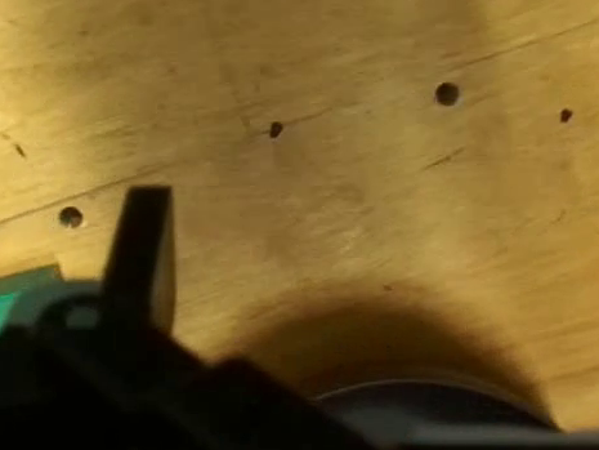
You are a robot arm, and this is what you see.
From the lens, pixel (380,117) is about 377 millimetres away.
The depth of pixel (353,371) is 398 millimetres.
The Euclidean distance from pixel (271,145) to pixel (380,117) measures 45 millimetres.
The picture puts pixel (22,62) at a depth of 363 millimetres.
Relative to the camera, pixel (271,145) sits at a depth of 375 millimetres.
From where the picture was taken, pixel (577,252) is about 391 millimetres away.
Judging by eye, pixel (519,317) is 396 millimetres from the camera.
